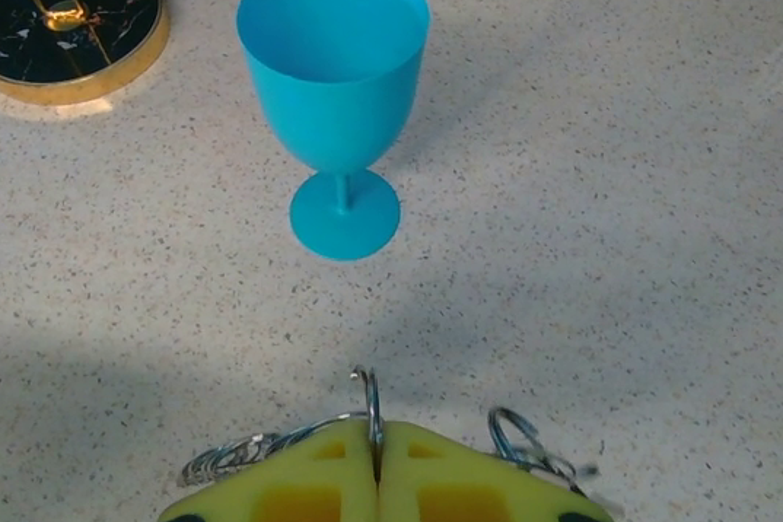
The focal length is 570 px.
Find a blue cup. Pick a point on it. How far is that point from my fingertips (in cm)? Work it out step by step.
Where the fingertips would meet: pixel (379, 452), depth: about 9.3 cm
Blue cup: pixel (331, 26), depth: about 27.7 cm
Ahead = object depth - fingertip depth = 27.7 - 9.3 = 18.4 cm
Right of the fingertips: about -2.1 cm
Down from the fingertips: about -13.8 cm
Total distance = sqrt(ahead^2 + right^2 + down^2) = sqrt(18.4^2 + (-2.1)^2 + (-13.8)^2) = 23.1 cm
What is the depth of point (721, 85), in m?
0.452
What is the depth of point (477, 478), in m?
0.071
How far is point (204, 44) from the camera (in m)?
0.473
